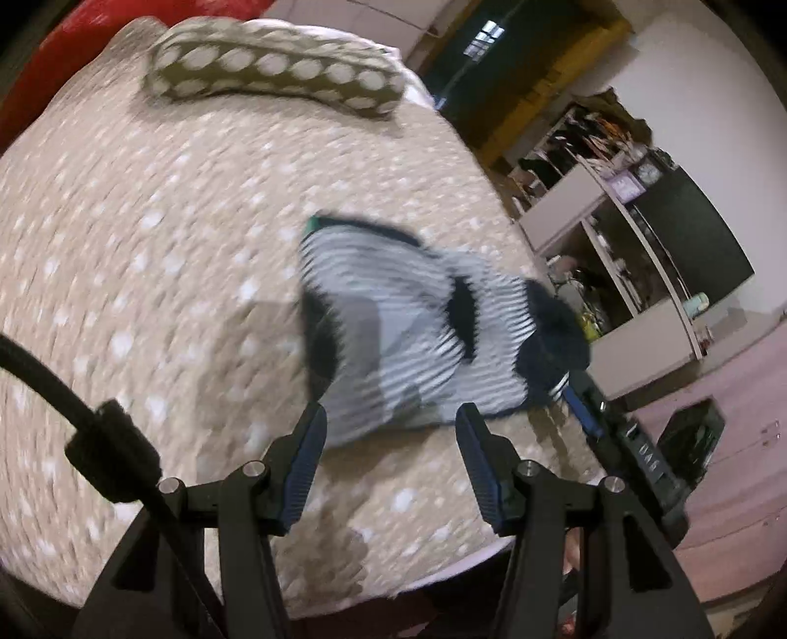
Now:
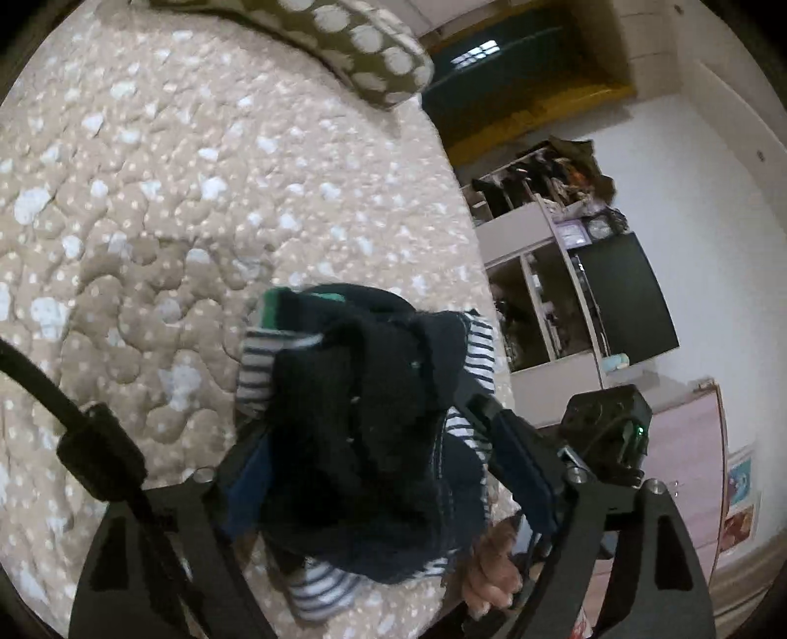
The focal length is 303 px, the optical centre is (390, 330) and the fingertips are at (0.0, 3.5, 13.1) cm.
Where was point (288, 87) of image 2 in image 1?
[296, 128]
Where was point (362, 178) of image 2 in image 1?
[368, 172]
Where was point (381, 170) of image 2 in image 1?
[385, 163]
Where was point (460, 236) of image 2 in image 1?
[470, 197]
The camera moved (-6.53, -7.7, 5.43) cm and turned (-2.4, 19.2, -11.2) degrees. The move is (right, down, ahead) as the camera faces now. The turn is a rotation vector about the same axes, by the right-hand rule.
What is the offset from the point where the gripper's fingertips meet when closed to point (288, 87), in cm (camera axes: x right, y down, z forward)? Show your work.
Match in image 1: (296, 128)
Lens distortion: too large to triangulate
Depth ≈ 18.7 cm
Right of the camera ≈ -8.8 cm
Down from the camera ≈ -21.0 cm
Offset = (right, down, depth) - fingertips = (-8.8, -21.0, 18.7) - (0.0, 3.5, 13.1) = (-8.8, -24.5, 5.6) cm
Is that point where the fingertips would close? no
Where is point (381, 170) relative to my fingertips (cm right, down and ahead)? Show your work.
Match in image 1: (385, 163)
Lens distortion: too large to triangulate
Depth ≈ 26.3 cm
Right of the camera ≈ -0.9 cm
Down from the camera ≈ -15.4 cm
Offset = (right, down, depth) - fingertips = (-0.9, -15.4, 26.3) - (0.0, 3.5, 13.1) = (-0.9, -18.9, 13.2) cm
Is that point where the fingertips would close? no
